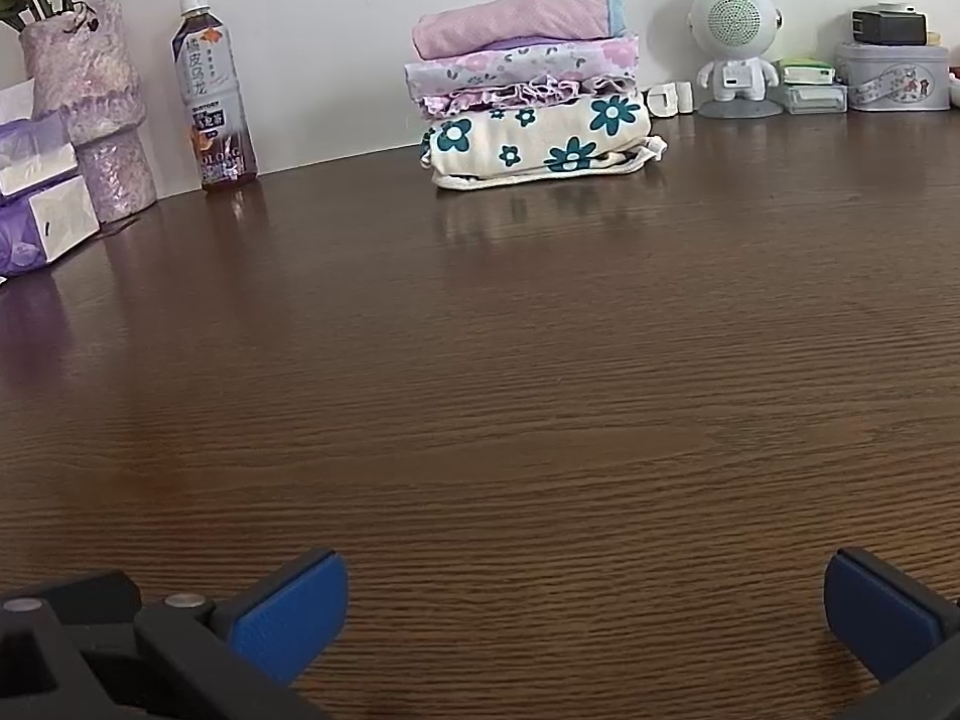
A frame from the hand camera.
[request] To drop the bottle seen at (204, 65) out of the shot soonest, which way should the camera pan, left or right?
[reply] right
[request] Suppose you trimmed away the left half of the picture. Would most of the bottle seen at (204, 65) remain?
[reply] no
